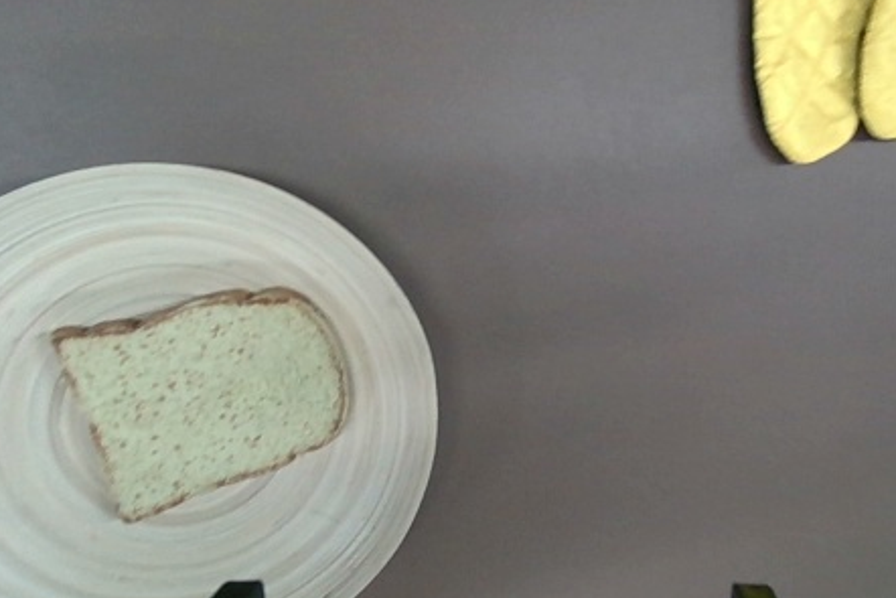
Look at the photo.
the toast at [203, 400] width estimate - 142mm
